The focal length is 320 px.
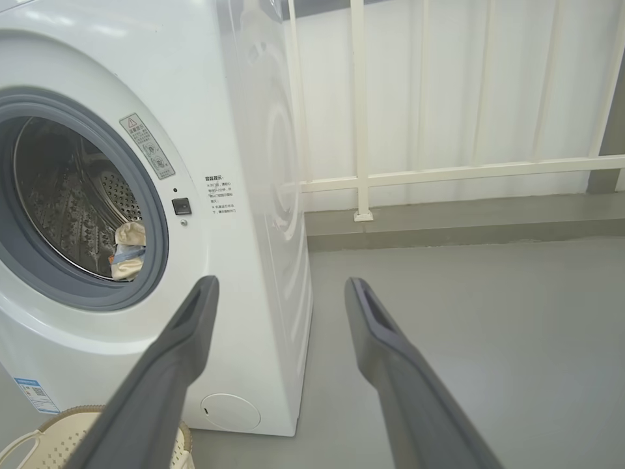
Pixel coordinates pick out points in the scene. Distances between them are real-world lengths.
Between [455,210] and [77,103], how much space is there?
1204 mm

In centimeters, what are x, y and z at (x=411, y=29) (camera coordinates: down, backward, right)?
(-62.5, -100.2, 29.7)

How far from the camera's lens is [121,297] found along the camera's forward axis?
0.437 m

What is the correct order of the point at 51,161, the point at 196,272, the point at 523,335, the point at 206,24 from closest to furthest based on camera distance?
the point at 206,24 → the point at 196,272 → the point at 51,161 → the point at 523,335

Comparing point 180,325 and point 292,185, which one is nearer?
point 180,325

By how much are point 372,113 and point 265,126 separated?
77.7 cm

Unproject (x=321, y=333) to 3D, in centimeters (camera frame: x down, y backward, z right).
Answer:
(23.9, -77.2, 1.7)

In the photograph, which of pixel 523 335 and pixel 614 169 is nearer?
pixel 523 335

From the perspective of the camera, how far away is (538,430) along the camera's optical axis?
20.96 inches

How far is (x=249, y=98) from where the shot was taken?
0.355 meters

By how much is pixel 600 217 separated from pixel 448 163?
1.569ft

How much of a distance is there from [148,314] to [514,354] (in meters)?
0.700

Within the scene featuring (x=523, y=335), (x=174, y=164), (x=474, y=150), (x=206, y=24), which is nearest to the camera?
(x=206, y=24)

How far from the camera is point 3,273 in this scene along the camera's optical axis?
0.431m

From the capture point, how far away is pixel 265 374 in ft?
1.482

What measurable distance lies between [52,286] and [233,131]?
39.7 centimetres

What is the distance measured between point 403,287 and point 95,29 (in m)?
0.868

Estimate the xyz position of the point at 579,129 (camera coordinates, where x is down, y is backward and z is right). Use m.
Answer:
(-0.333, -1.094, 0.846)

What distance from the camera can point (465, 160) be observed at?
3.790 feet

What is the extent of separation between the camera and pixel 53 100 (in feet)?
1.035

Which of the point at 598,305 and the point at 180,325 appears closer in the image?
the point at 180,325

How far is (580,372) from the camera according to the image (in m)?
0.630

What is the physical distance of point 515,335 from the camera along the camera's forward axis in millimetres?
729
